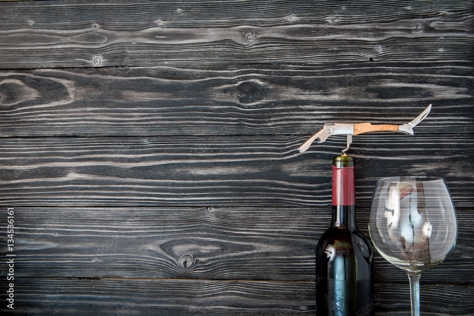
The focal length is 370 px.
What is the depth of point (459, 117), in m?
0.533
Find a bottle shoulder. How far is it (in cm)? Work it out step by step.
Position in the image: (344, 241)
Edges: (319, 239), (371, 245)
Span in the image = sqrt((371 - 319)^2 + (245 - 239)^2) = 52 px
True span ≈ 6.7 cm
Distance = focal length * true span / span in the image = 370 * 6.7 / 52 = 47.7 cm
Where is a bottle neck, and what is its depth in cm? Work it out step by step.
Position in the image: (343, 193)
Edges: (342, 156), (343, 226)
Span in the image = sqrt((343 - 342)^2 + (226 - 156)^2) = 70 px
True span ≈ 9.0 cm
Distance = focal length * true span / span in the image = 370 * 9.0 / 70 = 47.6 cm
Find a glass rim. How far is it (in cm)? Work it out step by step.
Position in the image: (410, 179)
Edges: (377, 179), (443, 178)
Span in the image = sqrt((443 - 377)^2 + (179 - 178)^2) = 66 px
True span ≈ 8.8 cm
Distance = focal length * true span / span in the image = 370 * 8.8 / 66 = 49.3 cm
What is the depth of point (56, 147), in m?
0.572
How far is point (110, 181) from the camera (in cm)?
56.7
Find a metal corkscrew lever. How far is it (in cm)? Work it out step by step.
Position in the image: (360, 130)
Edges: (297, 148), (428, 112)
Span in the image = sqrt((428 - 297)^2 + (148 - 112)^2) = 136 px
True span ≈ 18.9 cm
Distance = focal length * true span / span in the image = 370 * 18.9 / 136 = 51.4 cm
